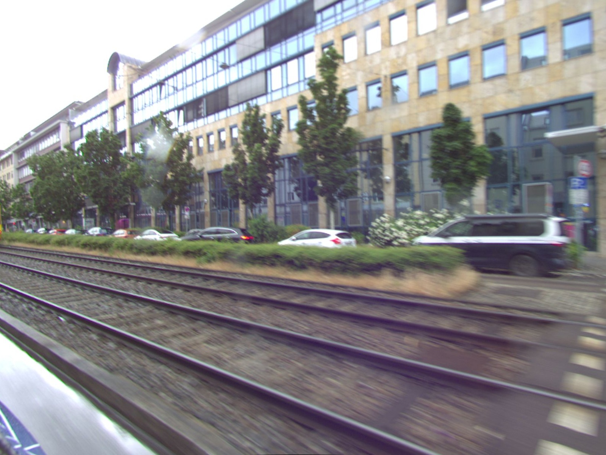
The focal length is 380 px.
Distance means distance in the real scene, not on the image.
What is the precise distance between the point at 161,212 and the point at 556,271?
3556 cm

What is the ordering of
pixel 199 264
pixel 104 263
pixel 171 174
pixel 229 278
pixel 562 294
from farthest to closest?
pixel 171 174 → pixel 104 263 → pixel 199 264 → pixel 229 278 → pixel 562 294

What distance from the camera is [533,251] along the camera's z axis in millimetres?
11622

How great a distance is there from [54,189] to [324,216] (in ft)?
121

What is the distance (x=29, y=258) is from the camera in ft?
72.1

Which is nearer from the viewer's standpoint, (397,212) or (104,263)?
(104,263)

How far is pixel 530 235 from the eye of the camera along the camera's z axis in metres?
11.7

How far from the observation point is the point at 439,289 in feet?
26.7

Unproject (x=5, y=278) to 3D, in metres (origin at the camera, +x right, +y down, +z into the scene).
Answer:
(-10.38, 1.74, 13.11)

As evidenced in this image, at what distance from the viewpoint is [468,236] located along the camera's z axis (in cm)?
1294

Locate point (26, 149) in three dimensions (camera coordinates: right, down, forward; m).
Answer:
(-51.31, -14.14, 69.72)

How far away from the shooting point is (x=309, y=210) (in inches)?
1026

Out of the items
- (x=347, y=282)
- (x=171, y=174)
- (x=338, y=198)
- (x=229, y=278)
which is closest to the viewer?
(x=347, y=282)

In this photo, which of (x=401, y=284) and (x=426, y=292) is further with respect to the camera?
(x=401, y=284)

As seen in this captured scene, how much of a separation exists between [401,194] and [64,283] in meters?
16.8

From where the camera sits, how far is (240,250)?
516 inches

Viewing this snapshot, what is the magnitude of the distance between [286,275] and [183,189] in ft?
71.7

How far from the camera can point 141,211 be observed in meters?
42.1

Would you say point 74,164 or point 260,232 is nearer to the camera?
point 260,232

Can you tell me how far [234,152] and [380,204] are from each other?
420 inches

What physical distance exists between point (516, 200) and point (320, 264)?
12.1 metres

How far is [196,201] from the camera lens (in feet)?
114

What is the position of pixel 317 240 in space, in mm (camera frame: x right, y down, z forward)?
(693, 605, 17548)
